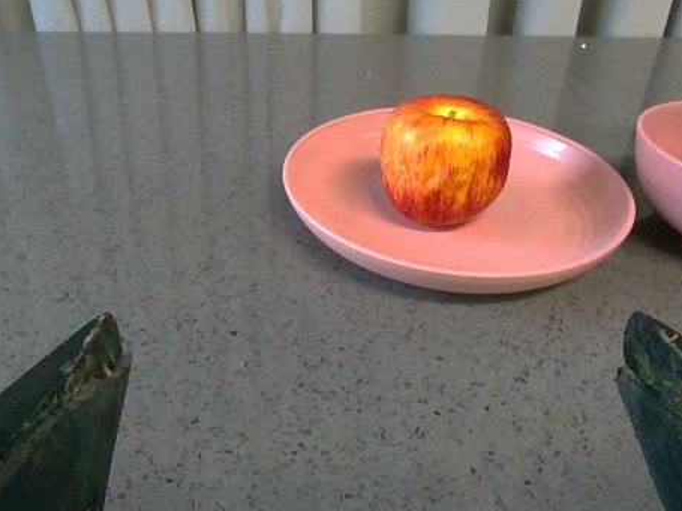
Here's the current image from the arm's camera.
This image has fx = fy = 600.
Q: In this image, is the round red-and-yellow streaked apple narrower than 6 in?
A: Yes
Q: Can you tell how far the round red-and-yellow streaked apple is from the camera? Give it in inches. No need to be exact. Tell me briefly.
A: Roughly 12 in from the viewpoint.
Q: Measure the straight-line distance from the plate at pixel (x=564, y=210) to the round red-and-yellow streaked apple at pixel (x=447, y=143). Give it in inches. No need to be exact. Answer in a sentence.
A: The distance is about 4 in.
